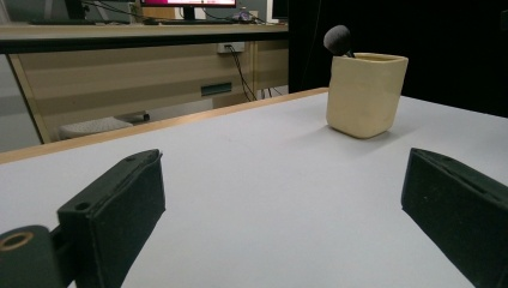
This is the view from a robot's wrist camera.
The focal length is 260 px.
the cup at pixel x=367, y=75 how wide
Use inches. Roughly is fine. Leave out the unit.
4
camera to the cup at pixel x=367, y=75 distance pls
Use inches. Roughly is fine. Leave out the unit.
13
